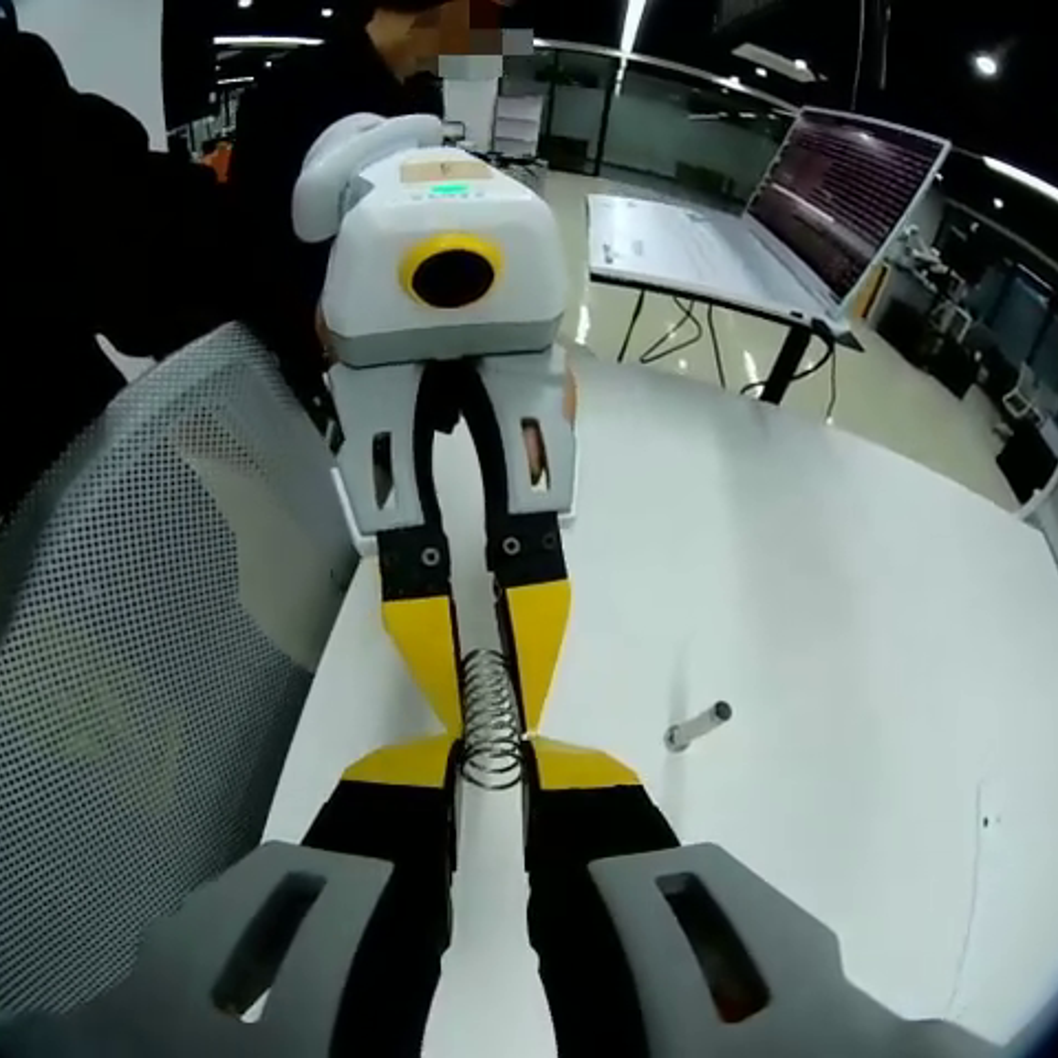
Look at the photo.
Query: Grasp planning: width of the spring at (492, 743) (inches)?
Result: 0.6 inches
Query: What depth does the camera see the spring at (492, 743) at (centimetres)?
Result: 11.7 centimetres
